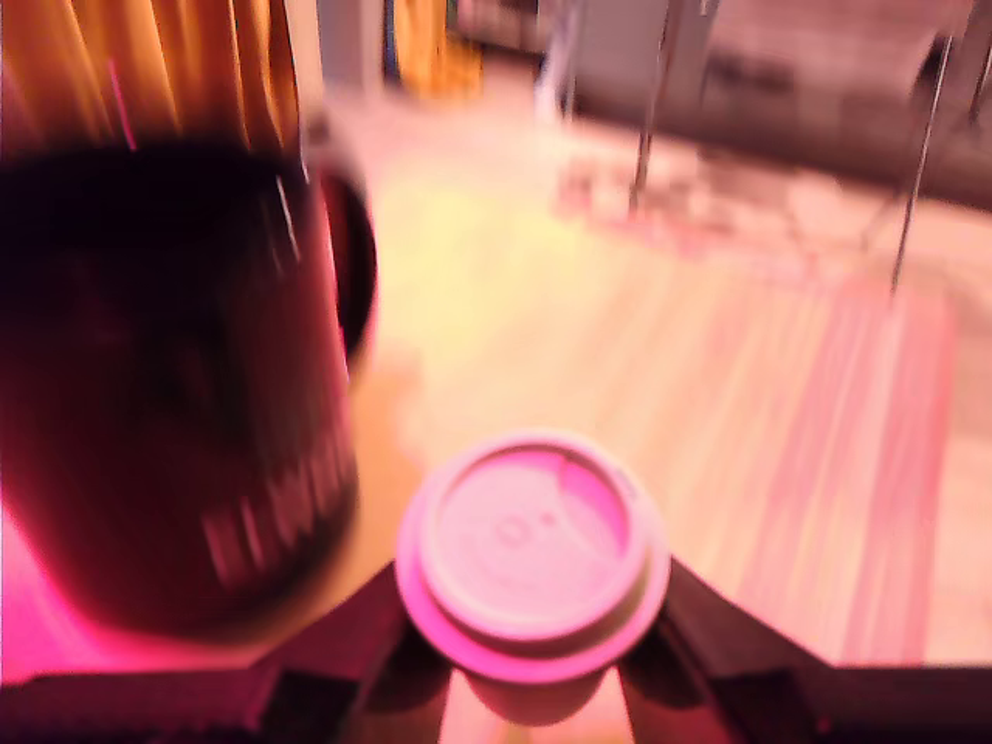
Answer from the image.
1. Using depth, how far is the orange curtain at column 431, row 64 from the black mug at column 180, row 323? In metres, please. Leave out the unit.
2.642
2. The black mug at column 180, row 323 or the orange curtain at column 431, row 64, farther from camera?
orange curtain
